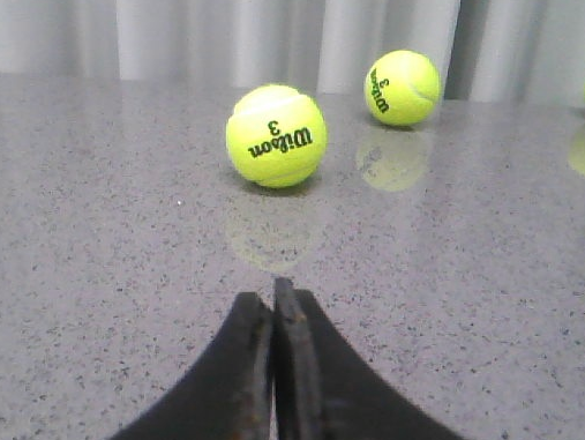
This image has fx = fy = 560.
(1) Not the pixel distance, the real one: how far is the point at 44,151 from the point at 115,172? Spell it out.
Solution: seventy-five millimetres
(2) what is distance of the point at 473,228 to the camera
Spell it out.
Solution: three hundred fifty-three millimetres
(3) From the camera, how far is the point at 44,151? Spell it out.
Solution: four hundred thirty-five millimetres
(4) Distance of the point at 240,393 from the lens? Spell it out.
Solution: eighty millimetres
(5) In this picture, how far from the camera is the point at 157,198? Spell it out.
Solution: three hundred sixty-nine millimetres
(6) Which is closer to the camera if you compare the point at 340,133 and the point at 412,372?
Solution: the point at 412,372
